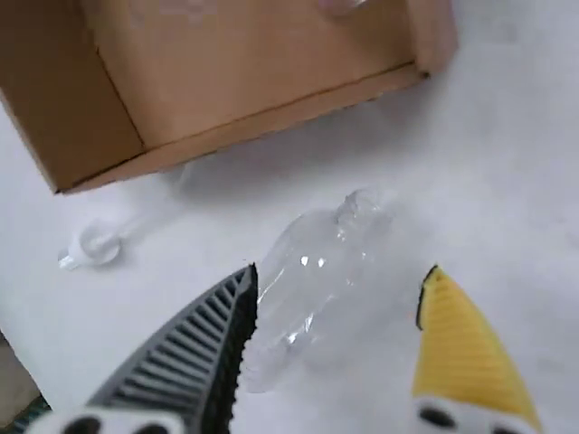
Say the depth of the surface at (564, 124). (in centimetres) Round it. -> 14cm.
Need depth of the surface at (121, 137) from the camera. (in centimetres) Round it. -> 21cm.
I'm trying to figure out if the surface at (110, 304) or the surface at (354, 311) is closer to the camera. Which? -> The surface at (354, 311).
What is the distance between the camera and the surface at (331, 316), in centimetres? Round it. -> 21cm.
How far is the surface at (409, 196) from where the picture was taken, in centimetres? Round it. -> 17cm.
The surface at (331, 316) and the surface at (572, 387): distance, in centimetres? Round it. -> 11cm.
Distance of the surface at (572, 387) from the lens, in centimetres? Round it. -> 17cm.
